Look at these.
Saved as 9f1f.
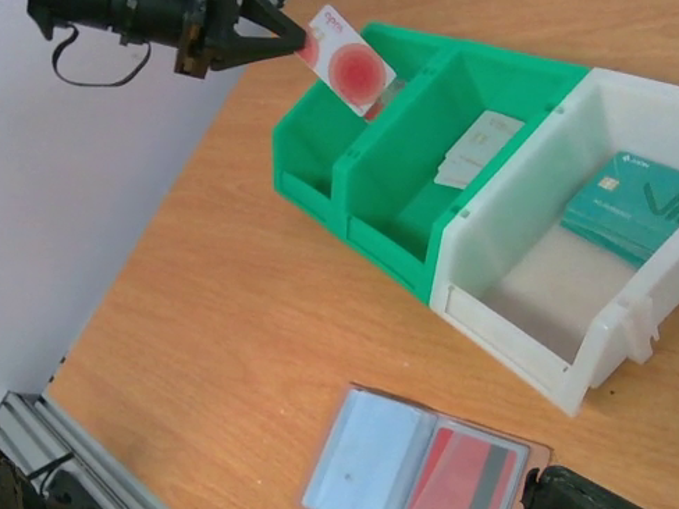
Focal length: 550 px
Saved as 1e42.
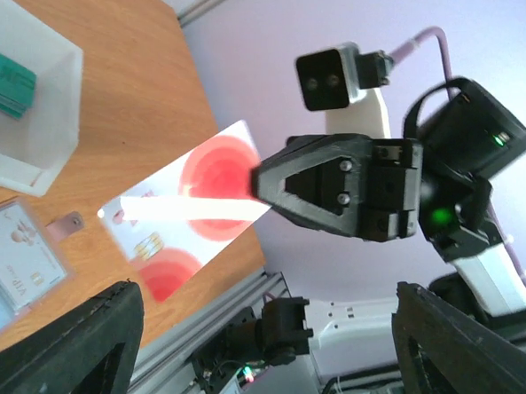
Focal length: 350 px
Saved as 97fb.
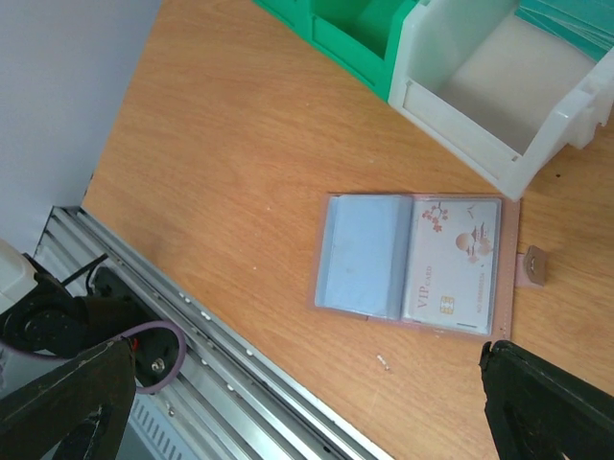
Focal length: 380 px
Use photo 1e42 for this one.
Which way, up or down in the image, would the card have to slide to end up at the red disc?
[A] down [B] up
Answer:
[B] up
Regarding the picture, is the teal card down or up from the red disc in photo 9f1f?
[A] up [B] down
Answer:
[B] down
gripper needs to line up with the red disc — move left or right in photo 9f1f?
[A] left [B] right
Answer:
[B] right
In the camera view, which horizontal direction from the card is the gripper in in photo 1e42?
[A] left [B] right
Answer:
[B] right
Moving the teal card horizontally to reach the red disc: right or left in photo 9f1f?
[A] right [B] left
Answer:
[B] left
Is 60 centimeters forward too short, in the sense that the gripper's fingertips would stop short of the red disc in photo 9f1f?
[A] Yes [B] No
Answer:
[B] No
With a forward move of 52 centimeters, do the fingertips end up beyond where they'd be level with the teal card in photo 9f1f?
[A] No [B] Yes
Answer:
[B] Yes
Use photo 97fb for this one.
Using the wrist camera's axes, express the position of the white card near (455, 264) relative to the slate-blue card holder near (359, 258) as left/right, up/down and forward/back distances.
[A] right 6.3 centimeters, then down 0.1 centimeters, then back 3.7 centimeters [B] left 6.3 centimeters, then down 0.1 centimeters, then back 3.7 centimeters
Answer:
[A] right 6.3 centimeters, then down 0.1 centimeters, then back 3.7 centimeters
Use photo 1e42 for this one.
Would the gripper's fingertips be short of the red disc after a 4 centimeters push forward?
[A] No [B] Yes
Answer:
[B] Yes
